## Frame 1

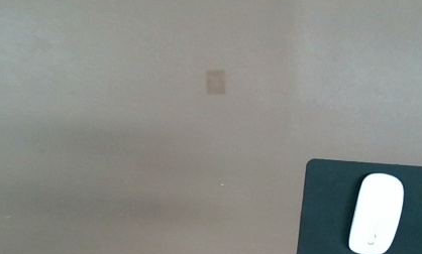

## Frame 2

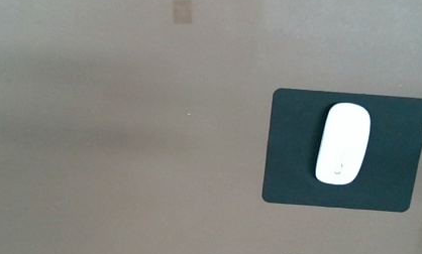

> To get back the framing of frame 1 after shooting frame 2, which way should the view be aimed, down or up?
up
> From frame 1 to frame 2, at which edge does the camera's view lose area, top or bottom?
top
